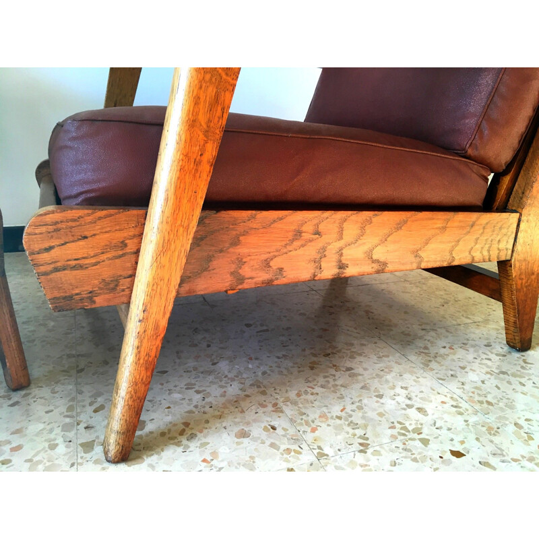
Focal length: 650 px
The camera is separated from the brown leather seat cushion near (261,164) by 79.1 centimeters.
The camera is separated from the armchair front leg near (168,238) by 69.8 centimeters.
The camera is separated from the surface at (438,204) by 95.6 centimeters.
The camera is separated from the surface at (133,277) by 73.9 centimeters.
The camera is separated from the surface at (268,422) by 85.7 centimeters.
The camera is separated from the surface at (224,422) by 85.0 centimeters.
